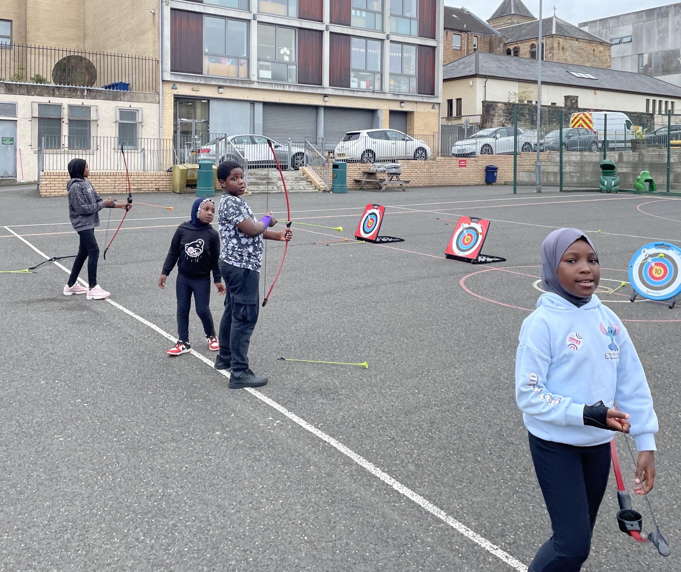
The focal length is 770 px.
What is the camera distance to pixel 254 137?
1228 inches

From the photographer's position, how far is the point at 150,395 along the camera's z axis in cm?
619

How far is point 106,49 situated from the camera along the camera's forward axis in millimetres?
39531

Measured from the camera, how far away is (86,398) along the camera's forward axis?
240 inches

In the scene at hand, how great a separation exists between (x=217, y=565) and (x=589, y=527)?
176 centimetres

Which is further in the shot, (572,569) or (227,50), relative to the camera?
(227,50)

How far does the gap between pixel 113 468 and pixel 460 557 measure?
2.26 m

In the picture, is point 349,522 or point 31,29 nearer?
point 349,522

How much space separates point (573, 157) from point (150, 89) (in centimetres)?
1911

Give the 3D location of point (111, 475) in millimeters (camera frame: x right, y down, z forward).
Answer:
(-1397, 1160, 4699)

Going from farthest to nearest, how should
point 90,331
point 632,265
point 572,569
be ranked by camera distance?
point 632,265
point 90,331
point 572,569

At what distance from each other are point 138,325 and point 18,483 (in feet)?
12.9

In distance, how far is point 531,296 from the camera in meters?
10.2

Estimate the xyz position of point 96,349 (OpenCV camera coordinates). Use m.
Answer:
(-2.39, 0.62, 7.52)

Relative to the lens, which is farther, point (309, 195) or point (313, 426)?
point (309, 195)

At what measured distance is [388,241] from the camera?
50.5 ft

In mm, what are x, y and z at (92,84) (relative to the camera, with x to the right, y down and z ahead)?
(-11366, -9256, 35219)

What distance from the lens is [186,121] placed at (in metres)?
35.0

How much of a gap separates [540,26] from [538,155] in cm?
604

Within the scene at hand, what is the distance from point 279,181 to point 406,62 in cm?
1578

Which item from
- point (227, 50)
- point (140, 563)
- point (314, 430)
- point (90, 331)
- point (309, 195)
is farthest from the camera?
point (227, 50)

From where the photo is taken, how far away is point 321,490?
14.8ft

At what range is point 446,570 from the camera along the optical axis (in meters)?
3.68
